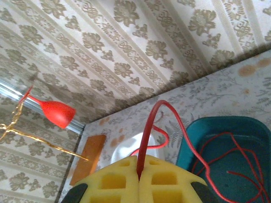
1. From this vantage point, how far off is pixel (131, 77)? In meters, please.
I'd estimate 0.595 meters.
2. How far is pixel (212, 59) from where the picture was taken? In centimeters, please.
I'd say 48.8 centimeters.
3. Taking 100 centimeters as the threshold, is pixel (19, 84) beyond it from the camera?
No
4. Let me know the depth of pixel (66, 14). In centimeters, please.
About 44.2 centimeters.
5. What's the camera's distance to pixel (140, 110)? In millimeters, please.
Depth: 645 millimeters.
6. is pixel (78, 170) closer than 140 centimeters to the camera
Yes
